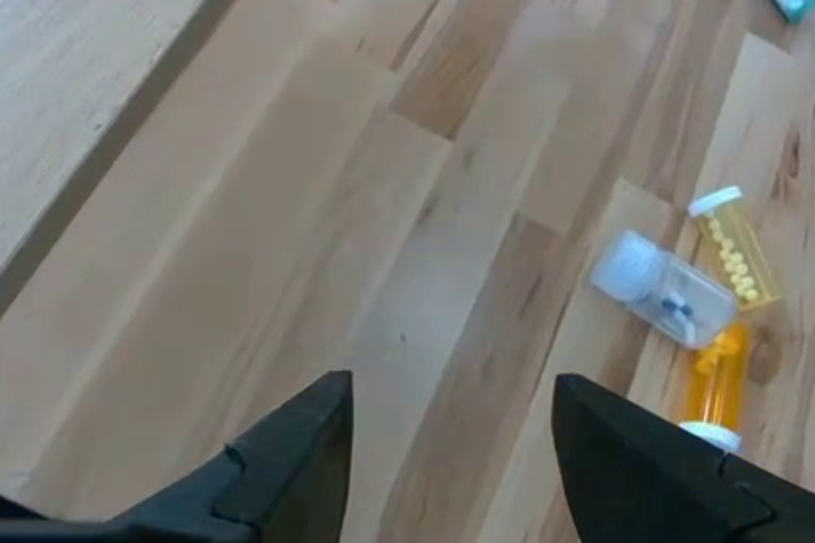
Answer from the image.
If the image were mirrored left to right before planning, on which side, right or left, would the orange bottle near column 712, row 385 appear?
Left
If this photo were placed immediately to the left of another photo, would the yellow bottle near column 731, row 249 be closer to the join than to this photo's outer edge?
Yes
